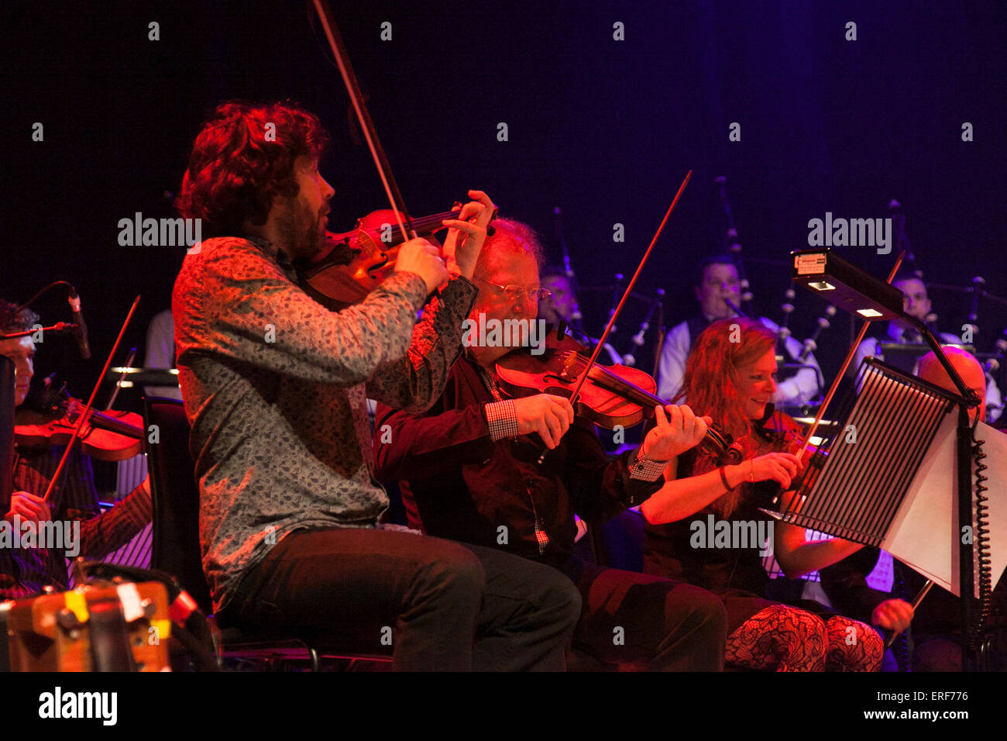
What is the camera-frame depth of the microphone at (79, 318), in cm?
337.1
